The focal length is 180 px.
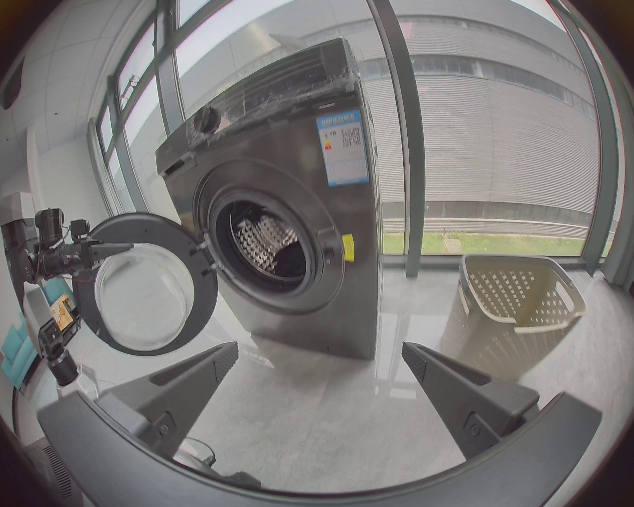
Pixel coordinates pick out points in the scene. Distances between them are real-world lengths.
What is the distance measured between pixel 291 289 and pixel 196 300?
307 mm

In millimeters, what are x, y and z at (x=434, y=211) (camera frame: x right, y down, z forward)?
(602, -216, 798)

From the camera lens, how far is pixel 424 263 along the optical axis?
902 millimetres

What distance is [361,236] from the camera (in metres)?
0.313

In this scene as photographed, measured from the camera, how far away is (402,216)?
86.1cm

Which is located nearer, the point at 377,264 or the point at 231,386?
the point at 377,264

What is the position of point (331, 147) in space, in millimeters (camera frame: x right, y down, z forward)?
(22, -163, 247)

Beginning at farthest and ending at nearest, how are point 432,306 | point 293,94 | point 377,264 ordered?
point 432,306
point 377,264
point 293,94

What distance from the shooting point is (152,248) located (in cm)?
36.5

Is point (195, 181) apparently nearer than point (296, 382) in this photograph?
Yes

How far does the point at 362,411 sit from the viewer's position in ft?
1.365

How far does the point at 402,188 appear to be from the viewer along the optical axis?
0.787m

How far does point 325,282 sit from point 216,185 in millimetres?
343

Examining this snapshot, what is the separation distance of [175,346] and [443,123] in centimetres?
133.1

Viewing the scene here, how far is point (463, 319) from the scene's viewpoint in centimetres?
36.3

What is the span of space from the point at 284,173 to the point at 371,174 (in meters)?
0.150

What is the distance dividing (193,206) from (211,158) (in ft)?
0.562

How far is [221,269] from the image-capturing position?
53.6cm

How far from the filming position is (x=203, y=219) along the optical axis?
0.442 m

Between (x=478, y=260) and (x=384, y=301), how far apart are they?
467mm

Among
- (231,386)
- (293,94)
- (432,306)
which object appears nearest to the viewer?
(293,94)

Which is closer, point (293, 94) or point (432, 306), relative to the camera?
point (293, 94)

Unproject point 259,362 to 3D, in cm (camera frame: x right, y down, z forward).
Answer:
(-23.3, 44.5, 63.0)
